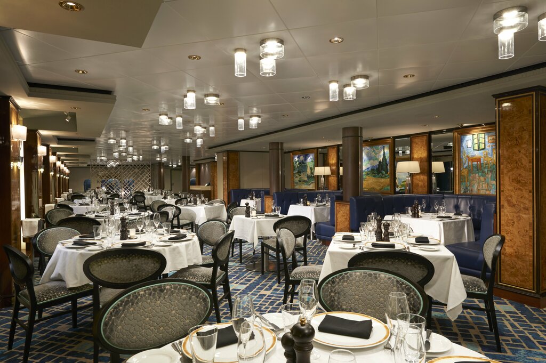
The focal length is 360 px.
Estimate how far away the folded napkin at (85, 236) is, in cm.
331.0
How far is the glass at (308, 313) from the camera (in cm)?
110.7
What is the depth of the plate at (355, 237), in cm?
312.0
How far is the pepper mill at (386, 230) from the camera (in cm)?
319.0
